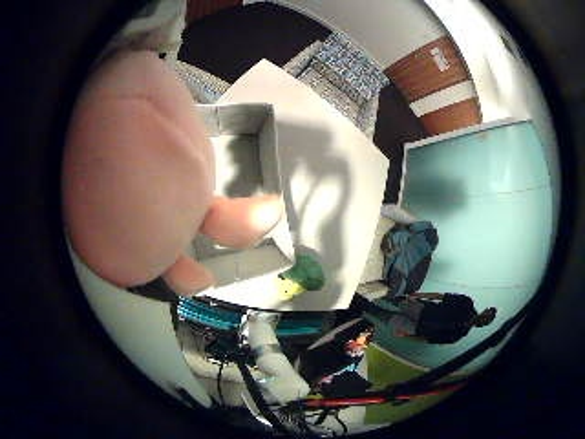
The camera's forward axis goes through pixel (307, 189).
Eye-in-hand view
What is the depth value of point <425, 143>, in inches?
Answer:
The depth is 78.7 inches.
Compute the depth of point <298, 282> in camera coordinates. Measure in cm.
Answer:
32.7 centimetres.
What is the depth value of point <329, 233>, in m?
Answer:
Its depth is about 0.479 metres.
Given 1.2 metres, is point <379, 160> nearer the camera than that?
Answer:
Yes
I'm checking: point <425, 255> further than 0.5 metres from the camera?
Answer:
Yes
